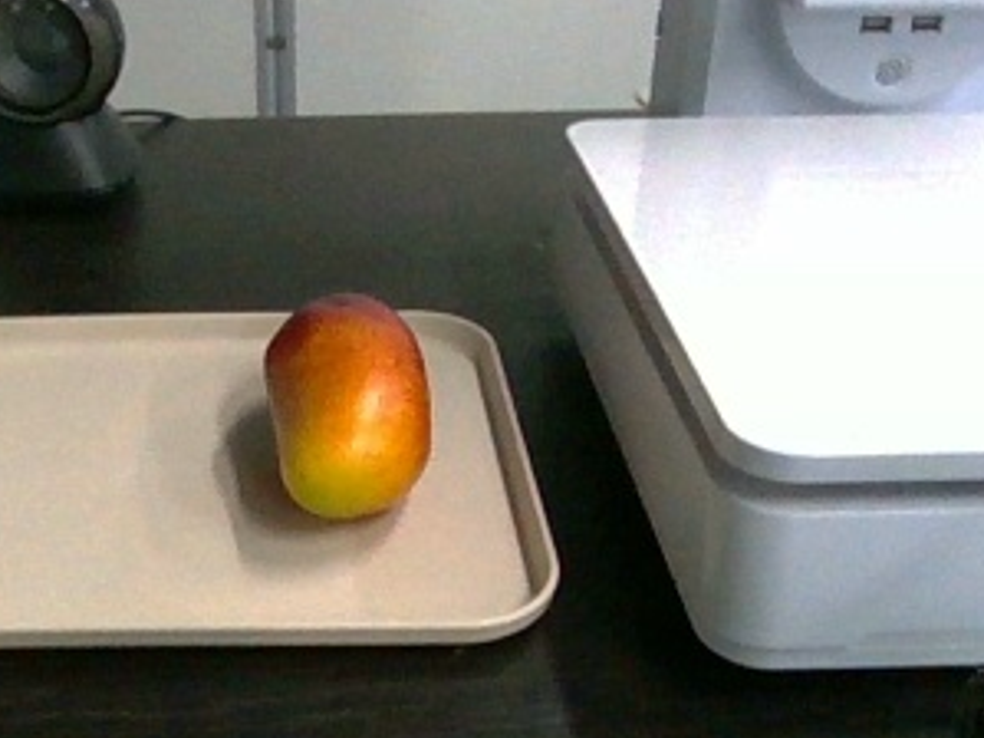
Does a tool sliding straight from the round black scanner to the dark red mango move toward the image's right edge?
yes
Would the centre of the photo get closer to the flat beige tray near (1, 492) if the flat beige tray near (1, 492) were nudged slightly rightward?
yes
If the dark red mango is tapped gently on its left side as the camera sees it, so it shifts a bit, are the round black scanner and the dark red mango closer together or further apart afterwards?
further apart
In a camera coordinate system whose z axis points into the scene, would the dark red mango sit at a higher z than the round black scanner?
no
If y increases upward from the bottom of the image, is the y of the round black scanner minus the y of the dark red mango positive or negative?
positive
